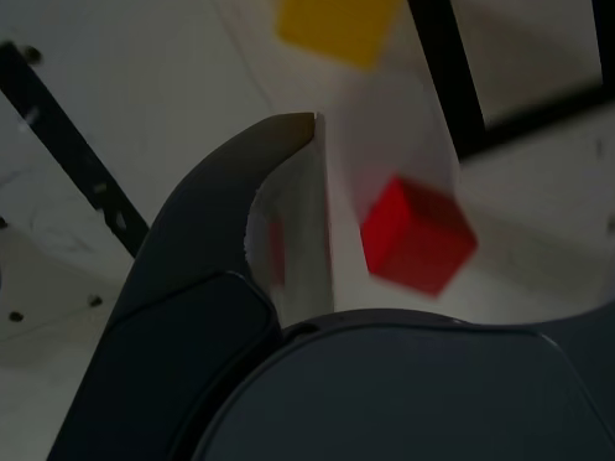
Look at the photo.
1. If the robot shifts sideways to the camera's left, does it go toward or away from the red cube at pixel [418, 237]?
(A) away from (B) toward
A
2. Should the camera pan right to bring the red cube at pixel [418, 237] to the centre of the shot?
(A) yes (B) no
A
